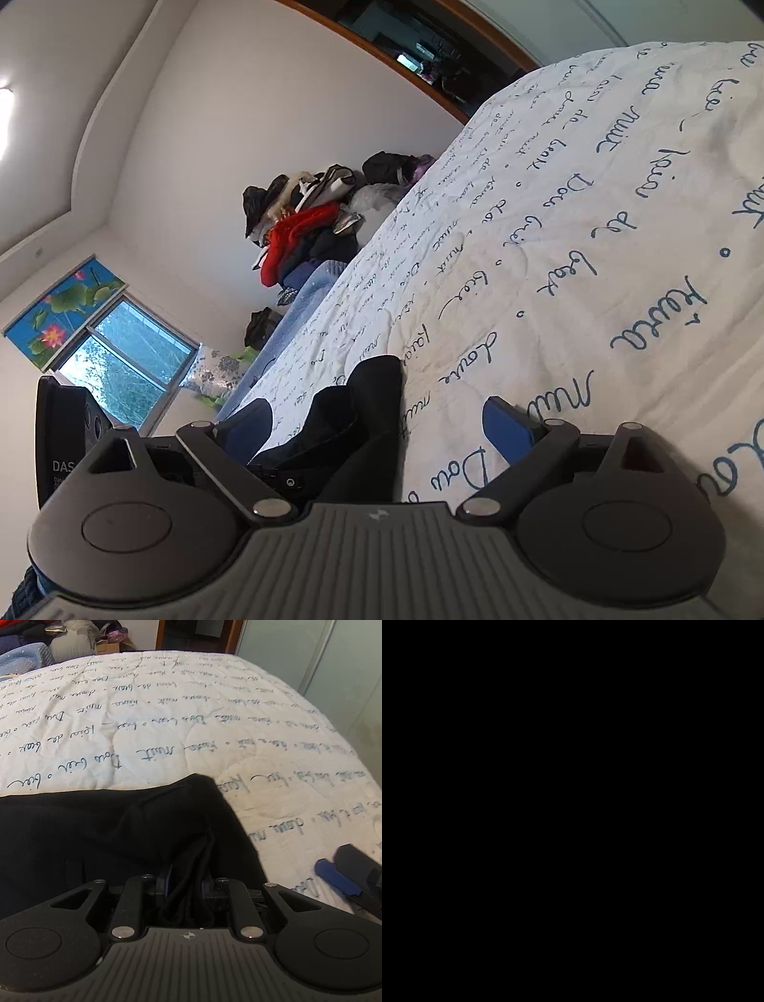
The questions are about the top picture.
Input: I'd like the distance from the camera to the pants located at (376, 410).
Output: Around 24.6 centimeters
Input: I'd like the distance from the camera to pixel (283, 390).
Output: Around 64.2 centimeters
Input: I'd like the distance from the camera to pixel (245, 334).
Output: Around 321.8 centimeters
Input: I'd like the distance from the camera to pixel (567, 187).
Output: Around 21.1 centimeters
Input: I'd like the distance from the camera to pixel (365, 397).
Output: Around 26.1 centimeters
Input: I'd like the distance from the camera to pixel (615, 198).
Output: Around 16.2 centimeters
